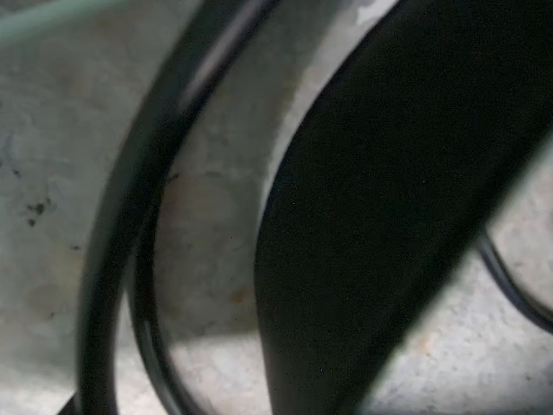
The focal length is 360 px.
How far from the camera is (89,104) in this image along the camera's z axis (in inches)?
2.51

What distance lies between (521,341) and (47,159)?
0.438 ft

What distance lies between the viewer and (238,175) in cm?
7.8

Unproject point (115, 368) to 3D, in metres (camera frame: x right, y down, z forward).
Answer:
(-0.043, 0.040, 0.092)

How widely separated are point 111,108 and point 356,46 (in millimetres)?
48

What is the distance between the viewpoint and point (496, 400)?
0.431 ft

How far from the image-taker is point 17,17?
5.4cm

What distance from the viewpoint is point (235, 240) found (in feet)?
0.278

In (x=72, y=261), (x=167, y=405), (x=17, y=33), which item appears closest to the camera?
(x=17, y=33)

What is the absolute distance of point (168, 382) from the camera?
3.82 inches

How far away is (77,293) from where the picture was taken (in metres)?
0.080

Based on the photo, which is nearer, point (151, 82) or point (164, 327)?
point (151, 82)

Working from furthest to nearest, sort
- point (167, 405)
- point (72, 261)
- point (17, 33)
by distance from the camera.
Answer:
point (167, 405)
point (72, 261)
point (17, 33)

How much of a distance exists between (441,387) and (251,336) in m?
0.063

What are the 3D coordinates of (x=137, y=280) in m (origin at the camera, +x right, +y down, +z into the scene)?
(-0.033, 0.016, 0.082)

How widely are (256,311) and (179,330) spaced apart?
20mm

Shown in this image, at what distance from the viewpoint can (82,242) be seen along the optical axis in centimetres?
7.5

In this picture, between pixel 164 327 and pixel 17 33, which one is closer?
pixel 17 33

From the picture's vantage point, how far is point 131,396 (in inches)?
3.85

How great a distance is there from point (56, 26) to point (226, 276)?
61 millimetres

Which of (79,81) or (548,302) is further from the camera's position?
(548,302)

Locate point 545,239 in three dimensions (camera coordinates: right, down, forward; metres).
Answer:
(0.064, 0.007, 0.106)
